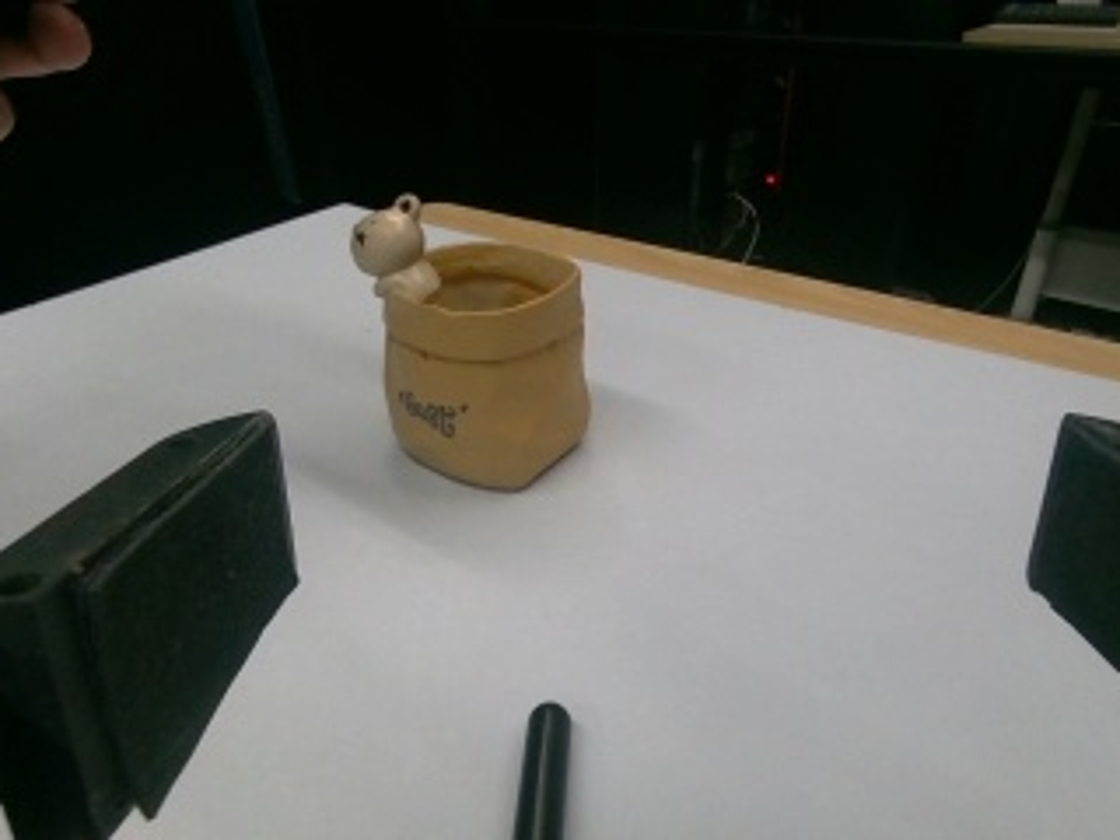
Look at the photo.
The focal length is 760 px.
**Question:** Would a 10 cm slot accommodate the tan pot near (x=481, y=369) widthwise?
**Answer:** Yep

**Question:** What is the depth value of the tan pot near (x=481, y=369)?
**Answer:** Around 10.6 in

